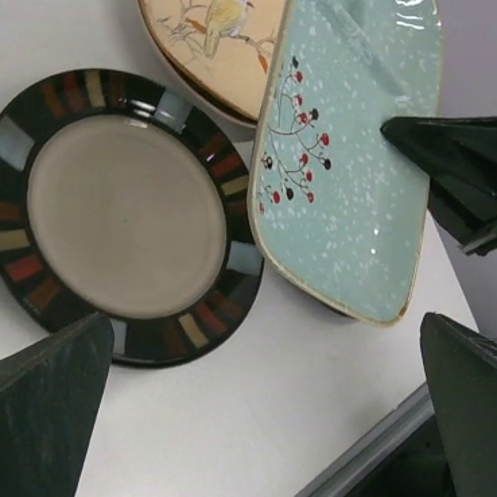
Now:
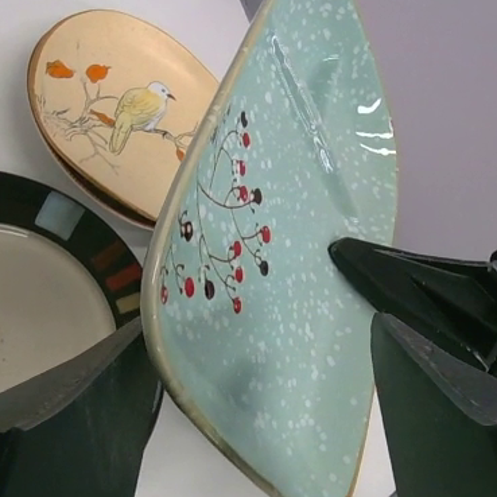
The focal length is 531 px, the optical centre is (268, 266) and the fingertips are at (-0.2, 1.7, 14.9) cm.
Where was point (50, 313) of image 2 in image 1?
[172, 193]
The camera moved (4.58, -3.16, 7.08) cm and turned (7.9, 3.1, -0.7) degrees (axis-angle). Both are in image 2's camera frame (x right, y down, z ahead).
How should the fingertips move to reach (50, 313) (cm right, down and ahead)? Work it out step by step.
In image 1: (172, 193)
Lens distortion: small
Corrected for the turn = (172, 193) rotated by (-7.9, -3.1, 0.7) degrees = (143, 265)
Disparity in x = 143 − 50 = 93 px
Pixels from centre = 143 − 268 = -125 px
Depth = (focal length × move right − pixels from centre × move ahead) / disparity = (531 × 4.58 − (-125) × 7.08) / 93 = (2431.98 − (-885)) / 93 = 3316.98 / 93 = 35.7 cm
Right of the camera = (x − centre x) × depth / focal length = (50 − 268) × 35.7 / 531 = -14.7 cm
Down from the camera = (y − centre y) × depth / focal length = (313 − 266) × 35.7 / 531 = 3.2 cm
From the fingertips = (right, down, depth) − fingertips = (-14.7, 3.2, 35.7) − (-0.2, 1.7, 14.9) = (-14.5, 1.5, 20.8) cm
Is that point where the fingertips would close? no
